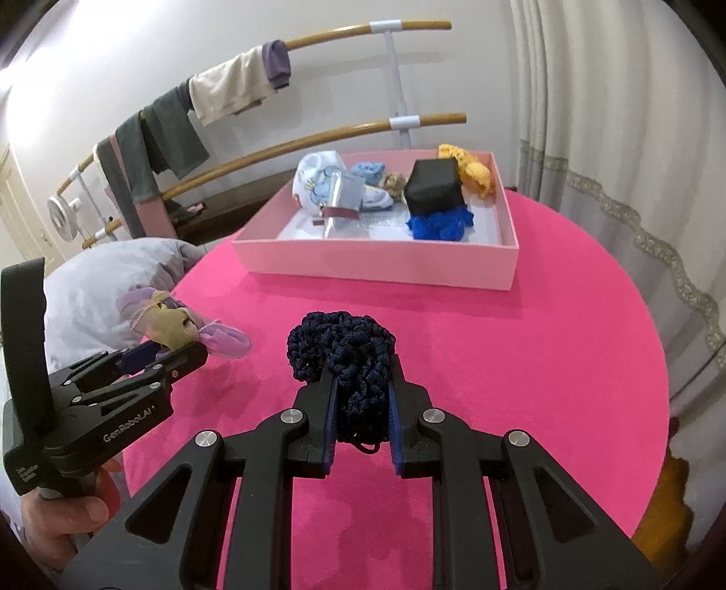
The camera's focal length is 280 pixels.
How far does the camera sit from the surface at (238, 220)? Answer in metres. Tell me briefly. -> 1.317 m from the camera.
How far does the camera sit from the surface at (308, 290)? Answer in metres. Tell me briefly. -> 0.276 m from the camera.
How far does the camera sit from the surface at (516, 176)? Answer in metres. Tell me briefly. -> 1.603 m from the camera.
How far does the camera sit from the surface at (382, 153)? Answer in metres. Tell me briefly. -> 0.397 m from the camera.
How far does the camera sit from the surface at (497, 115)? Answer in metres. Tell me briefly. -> 1.295 m from the camera.
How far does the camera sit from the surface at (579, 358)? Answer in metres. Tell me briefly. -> 0.166 m from the camera.
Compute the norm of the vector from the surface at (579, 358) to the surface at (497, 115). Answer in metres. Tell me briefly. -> It's about 1.732 m.
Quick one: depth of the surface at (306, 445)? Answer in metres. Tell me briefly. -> It's 0.068 m away.
